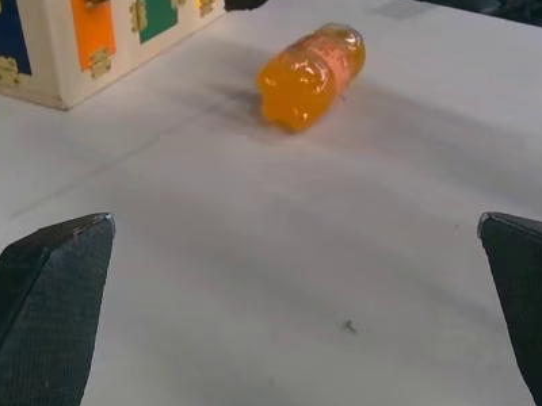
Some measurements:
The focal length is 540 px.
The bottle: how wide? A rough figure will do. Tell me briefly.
Best guess: 50 mm.
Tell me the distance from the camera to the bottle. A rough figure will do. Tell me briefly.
It's roughly 357 mm from the lens.
